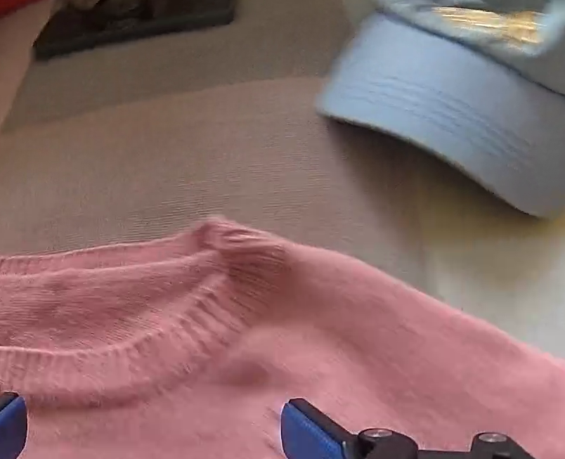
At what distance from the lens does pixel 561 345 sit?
0.194 metres

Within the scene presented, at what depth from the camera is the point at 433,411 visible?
0.563 feet

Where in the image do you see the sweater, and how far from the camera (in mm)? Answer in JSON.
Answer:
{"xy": [384, 364], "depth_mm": 184}

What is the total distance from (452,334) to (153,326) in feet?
0.382

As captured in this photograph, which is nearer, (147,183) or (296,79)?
(147,183)

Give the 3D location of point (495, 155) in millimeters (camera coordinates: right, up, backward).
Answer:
(99, 35, -226)

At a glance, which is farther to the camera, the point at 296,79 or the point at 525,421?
the point at 296,79

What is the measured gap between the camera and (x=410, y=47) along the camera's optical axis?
10.31 inches

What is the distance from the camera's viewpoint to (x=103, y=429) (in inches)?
7.05

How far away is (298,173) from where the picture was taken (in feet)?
0.844

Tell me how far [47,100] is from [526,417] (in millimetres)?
328

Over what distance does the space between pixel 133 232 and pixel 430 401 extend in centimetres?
15.3

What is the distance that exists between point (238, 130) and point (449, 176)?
0.113 m

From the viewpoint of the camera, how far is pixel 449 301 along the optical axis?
21.0 cm

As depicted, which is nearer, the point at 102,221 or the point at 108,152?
the point at 102,221

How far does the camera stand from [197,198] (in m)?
0.252

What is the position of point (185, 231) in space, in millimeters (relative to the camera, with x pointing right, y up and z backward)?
(-42, -1, -227)

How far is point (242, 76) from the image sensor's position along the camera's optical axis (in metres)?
0.310
